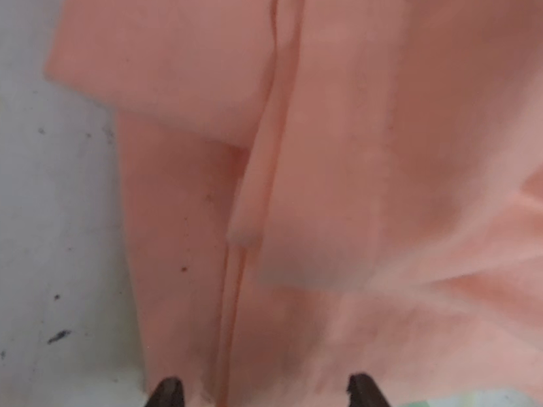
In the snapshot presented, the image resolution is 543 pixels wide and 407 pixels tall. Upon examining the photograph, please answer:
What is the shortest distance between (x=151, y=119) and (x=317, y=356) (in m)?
0.065

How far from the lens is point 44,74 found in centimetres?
8.9

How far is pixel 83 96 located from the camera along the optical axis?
93 millimetres

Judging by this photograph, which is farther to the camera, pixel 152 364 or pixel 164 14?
pixel 152 364

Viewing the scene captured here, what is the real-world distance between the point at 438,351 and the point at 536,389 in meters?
0.036

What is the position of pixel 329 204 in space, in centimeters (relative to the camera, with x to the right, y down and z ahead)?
(1.1, 0.0, 8.7)

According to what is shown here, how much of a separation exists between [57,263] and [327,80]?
0.070 metres

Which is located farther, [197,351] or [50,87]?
[197,351]

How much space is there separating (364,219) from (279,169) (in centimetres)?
1.9

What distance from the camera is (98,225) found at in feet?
0.329

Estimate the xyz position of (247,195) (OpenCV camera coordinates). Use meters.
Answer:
(-0.005, -0.002, 0.091)

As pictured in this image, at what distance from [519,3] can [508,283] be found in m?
0.058

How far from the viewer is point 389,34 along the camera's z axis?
0.085 metres

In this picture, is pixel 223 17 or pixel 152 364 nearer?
pixel 223 17

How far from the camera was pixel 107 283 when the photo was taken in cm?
10.4

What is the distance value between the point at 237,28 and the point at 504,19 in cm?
5.0

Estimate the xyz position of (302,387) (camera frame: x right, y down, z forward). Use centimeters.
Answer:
(0.7, 4.1, 11.2)

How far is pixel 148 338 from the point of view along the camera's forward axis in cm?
10.8

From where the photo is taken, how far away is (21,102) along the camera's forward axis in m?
0.091

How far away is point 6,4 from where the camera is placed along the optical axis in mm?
86

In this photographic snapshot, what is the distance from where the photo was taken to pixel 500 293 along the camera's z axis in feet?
0.336
